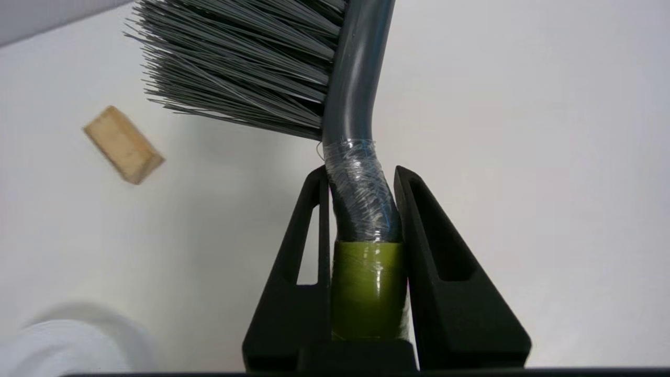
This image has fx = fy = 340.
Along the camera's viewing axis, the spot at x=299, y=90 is 0.114 m out.
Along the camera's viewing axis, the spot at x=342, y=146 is 0.099 m out.
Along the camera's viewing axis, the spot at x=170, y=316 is 0.247 m out.
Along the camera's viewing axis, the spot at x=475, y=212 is 0.245 m out.
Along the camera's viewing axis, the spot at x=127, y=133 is 0.277 m out.
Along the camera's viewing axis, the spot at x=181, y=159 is 0.282 m out.
